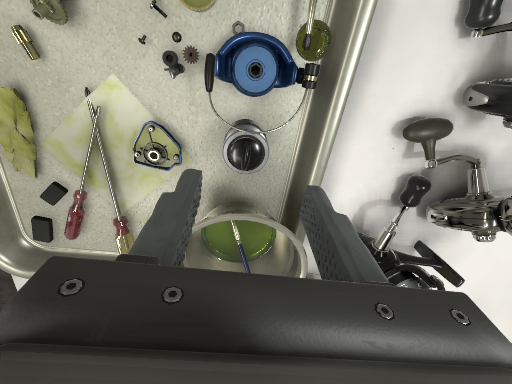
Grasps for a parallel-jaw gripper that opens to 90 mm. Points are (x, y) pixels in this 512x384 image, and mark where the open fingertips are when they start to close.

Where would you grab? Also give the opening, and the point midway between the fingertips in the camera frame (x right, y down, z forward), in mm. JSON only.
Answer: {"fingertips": [[10, 8], [45, 74]], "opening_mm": 44, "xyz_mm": [-172, -113, 194]}

